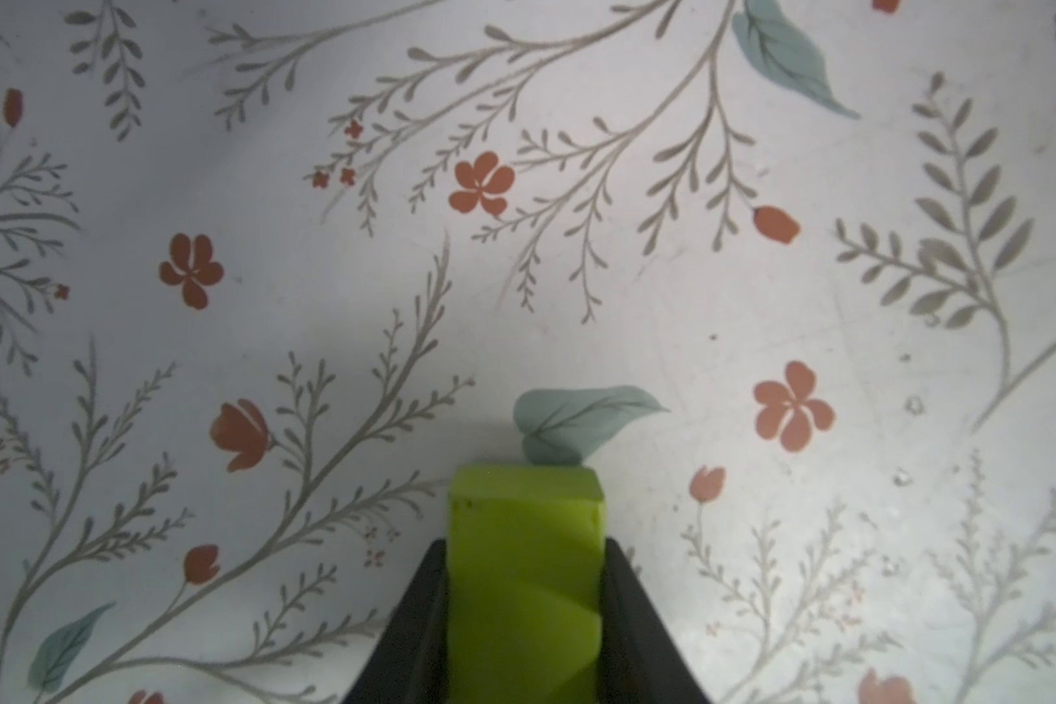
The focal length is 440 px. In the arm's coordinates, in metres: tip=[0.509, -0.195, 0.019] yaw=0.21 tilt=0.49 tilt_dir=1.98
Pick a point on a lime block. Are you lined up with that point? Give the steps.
Lime block: pixel (527, 606)
Spot straight below the gripper: (518, 561)
Offset right in the image ≈ 0.003 m
Offset up in the image ≈ -0.001 m
Image right, in the arm's axes = (cos(yaw), sin(yaw)) = (cos(0.21), sin(0.21)) = (0.978, 0.208)
Image up, in the arm's axes = (-sin(yaw), cos(yaw)) = (-0.208, 0.978)
Move = offset right × image right + offset up × image up = 0.003 × (0.978, 0.208) + (-0.001) × (-0.208, 0.978) = (0.003, 0.000) m
Target = tip + move = (0.509, -0.195) + (0.003, 0.000) = (0.512, -0.195) m
Length of the move = √(0.003² + 0.000²) = 0.003 m
Lined up (within 0.02 m)? 0.003 < 0.02, so yes
